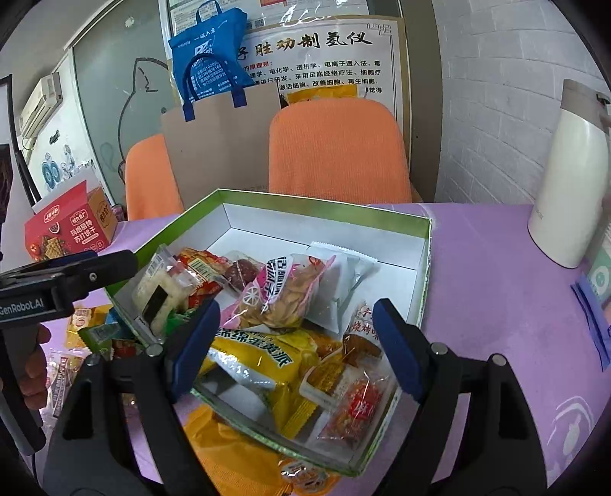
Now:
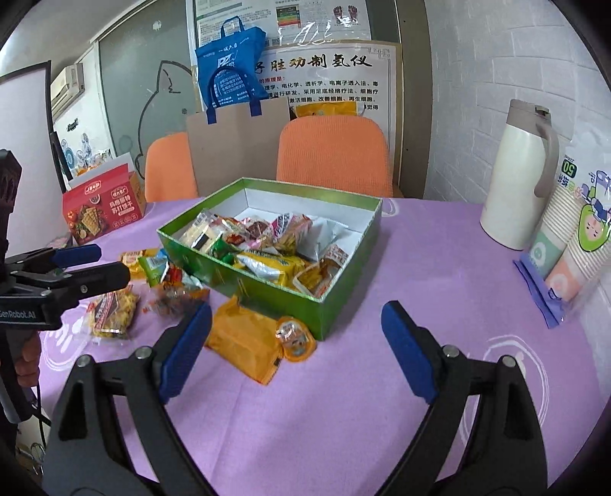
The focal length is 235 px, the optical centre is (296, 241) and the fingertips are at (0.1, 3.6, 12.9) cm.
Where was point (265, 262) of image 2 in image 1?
[250, 362]
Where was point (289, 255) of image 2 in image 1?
[291, 330]
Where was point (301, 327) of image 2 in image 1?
[318, 467]
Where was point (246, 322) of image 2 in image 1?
[230, 455]
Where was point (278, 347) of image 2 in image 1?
[284, 484]
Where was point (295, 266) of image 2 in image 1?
[303, 362]
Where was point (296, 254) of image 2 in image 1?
[302, 325]
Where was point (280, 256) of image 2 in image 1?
[275, 337]
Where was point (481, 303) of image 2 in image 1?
[550, 359]
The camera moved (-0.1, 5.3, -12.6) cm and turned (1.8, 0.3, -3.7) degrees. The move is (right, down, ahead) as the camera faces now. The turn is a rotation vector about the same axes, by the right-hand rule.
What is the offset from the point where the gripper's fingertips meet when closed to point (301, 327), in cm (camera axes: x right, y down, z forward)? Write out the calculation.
In image 1: (318, 467)
Lens distortion: too large to triangulate
Depth ≈ 21.0 cm
Right of the camera ≈ 0.4 cm
Down from the camera ≈ 8.0 cm
From the fingertips = (right, down, depth) - fingertips = (0.4, 8.0, 21.0) - (0.1, 3.6, 12.9) = (0.3, 4.4, 8.1) cm
Is that point where the fingertips would close? no
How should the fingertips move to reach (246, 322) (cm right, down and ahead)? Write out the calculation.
In image 1: (230, 455)
Lens distortion: too large to triangulate
Depth ≈ 21.5 cm
Right of the camera ≈ -4.9 cm
Down from the camera ≈ 7.8 cm
From the fingertips = (right, down, depth) - fingertips = (-4.9, 7.8, 21.5) - (0.1, 3.6, 12.9) = (-5.0, 4.2, 8.6) cm
Is that point where the fingertips would close? no
